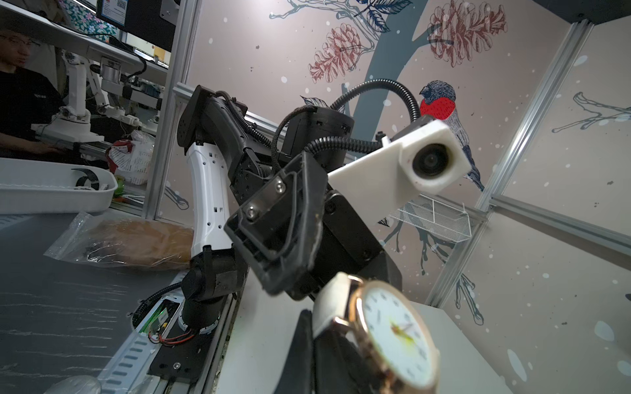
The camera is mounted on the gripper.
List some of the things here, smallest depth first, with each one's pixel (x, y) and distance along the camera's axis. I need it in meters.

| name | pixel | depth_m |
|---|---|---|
| clear plastic bag | [108, 239] | 0.439 |
| clear plastic bag | [130, 160] | 0.785 |

